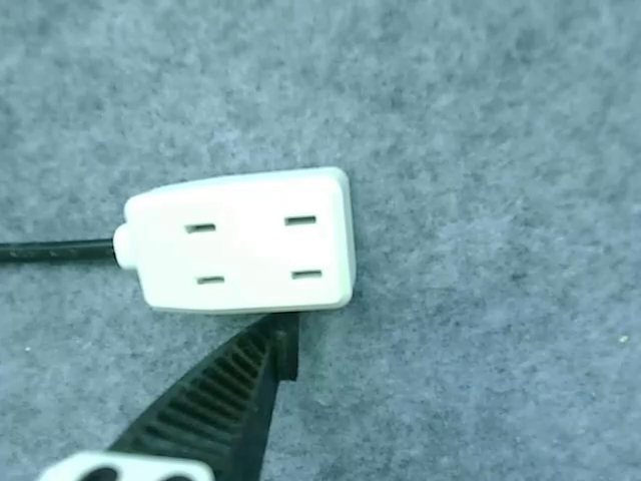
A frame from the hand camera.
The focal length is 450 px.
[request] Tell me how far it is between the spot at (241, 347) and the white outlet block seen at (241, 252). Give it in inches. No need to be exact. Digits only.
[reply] 1
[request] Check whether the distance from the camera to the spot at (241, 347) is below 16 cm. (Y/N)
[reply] Y.
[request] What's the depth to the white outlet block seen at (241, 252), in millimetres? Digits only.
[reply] 96
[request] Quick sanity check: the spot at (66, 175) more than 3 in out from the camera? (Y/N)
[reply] Y.
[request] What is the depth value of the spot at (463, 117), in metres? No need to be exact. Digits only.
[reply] 0.11
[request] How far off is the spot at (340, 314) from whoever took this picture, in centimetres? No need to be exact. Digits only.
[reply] 12
